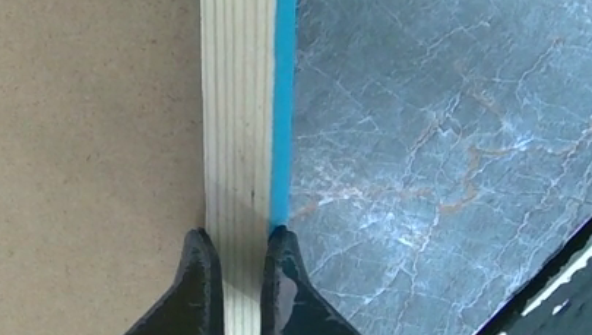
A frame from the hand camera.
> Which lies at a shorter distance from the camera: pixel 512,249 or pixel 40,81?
pixel 40,81
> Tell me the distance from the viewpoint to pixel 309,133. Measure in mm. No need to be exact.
210
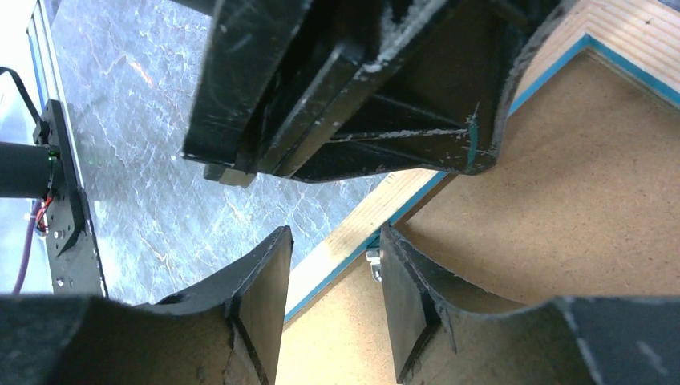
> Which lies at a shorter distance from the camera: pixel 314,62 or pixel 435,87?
pixel 314,62
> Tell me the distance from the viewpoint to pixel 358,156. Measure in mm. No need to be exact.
106
